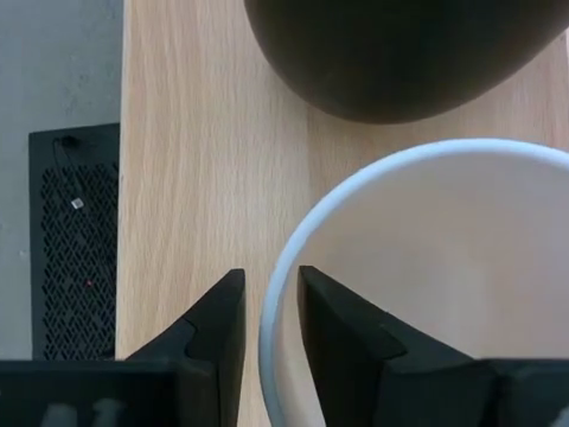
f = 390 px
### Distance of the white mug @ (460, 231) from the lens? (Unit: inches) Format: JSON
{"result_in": 5.1}

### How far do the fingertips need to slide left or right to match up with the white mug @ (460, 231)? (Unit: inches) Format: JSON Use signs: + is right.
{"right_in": 2.6}

